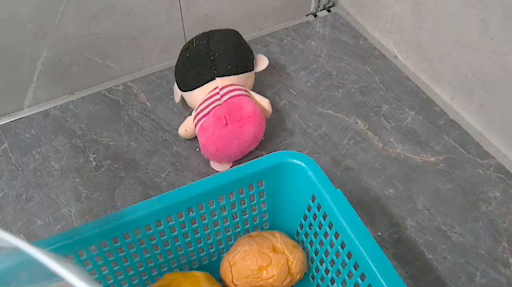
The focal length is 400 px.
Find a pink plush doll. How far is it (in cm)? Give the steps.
Location: (217, 63)
Endpoints: (186, 102), (263, 96)
Span in pixels = sqrt((263 - 186)^2 + (102 - 96)^2) = 77 px
True span: about 10.5 cm
Depth = focal length * true span / span in pixels = 400 * 10.5 / 77 = 54.5 cm
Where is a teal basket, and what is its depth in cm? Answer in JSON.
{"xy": [178, 230], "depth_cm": 38.4}
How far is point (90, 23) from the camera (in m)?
0.62
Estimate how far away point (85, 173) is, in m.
0.53
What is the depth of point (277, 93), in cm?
59.5
